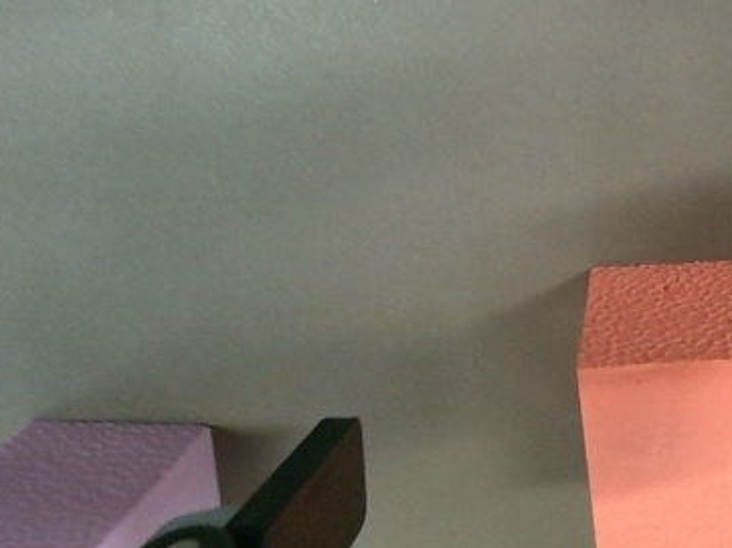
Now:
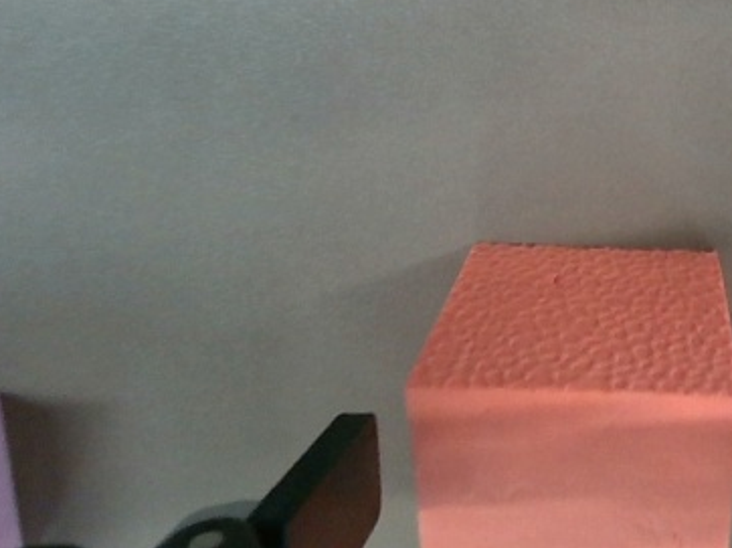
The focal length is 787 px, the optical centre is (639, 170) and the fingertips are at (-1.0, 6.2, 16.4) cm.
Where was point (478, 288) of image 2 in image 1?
[607, 298]
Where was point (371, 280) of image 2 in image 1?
[510, 305]
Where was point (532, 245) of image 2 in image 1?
[639, 265]
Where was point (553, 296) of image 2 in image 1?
[666, 299]
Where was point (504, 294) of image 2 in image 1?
[629, 301]
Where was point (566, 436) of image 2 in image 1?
[697, 397]
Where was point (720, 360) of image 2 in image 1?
out of view
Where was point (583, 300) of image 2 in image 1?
[690, 300]
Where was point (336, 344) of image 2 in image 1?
[484, 361]
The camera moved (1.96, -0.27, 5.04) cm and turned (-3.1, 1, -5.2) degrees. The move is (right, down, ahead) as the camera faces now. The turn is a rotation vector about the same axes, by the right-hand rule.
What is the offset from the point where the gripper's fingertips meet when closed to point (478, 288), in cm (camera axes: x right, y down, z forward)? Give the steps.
Match in image 1: (607, 298)
Lens distortion: small
Without the rotation = (607, 298) rotated by (3.1, -1, 5.2) degrees = (584, 251)
Shift in x = 584 − 478 = 106 px
Pixels from centre = 584 − 639 = -55 px
Depth = (focal length × move right − pixels from centre × move ahead) / shift = (787 × 1.96 − (-55) × 5.04) / 106 = (1542.52 − (-277.2)) / 106 = 1819.72 / 106 = 17.2 cm
Right of the camera = (x − centre x) × depth / focal length = (478 − 639) × 17.2 / 787 = -3.5 cm
Down from the camera = (y − centre y) × depth / focal length = (288 − 170) × 17.2 / 787 = 2.6 cm
Offset = (right, down, depth) − fingertips = (-3.5, 2.6, 17.2) − (-1.0, 6.2, 16.4) = (-2.5, -3.6, 0.8) cm
Would the fingertips close on that exact spot? no
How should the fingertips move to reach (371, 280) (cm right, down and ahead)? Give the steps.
Match in image 1: (510, 305)
Lens distortion: small
Without the rotation = (510, 305) rotated by (3.1, -1, 5.2) degrees = (487, 249)
Shift in x = 487 − 371 = 116 px
Pixels from centre = 487 − 639 = -152 px
Depth = (focal length × move right − pixels from centre × move ahead) / shift = (787 × 1.96 − (-152) × 5.04) / 116 = (1542.52 − (-766.08)) / 116 = 2308.6 / 116 = 19.9 cm
Right of the camera = (x − centre x) × depth / focal length = (371 − 639) × 19.9 / 787 = -6.8 cm
Down from the camera = (y − centre y) × depth / focal length = (280 − 170) × 19.9 / 787 = 2.8 cm
Offset = (right, down, depth) − fingertips = (-6.8, 2.8, 19.9) − (-1.0, 6.2, 16.4) = (-5.8, -3.4, 3.5) cm
Would the fingertips close on that exact spot? no
